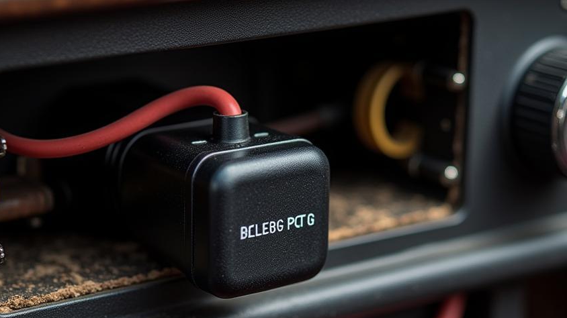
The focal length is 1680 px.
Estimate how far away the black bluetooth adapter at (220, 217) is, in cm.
45.3
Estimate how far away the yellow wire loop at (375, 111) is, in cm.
54.5
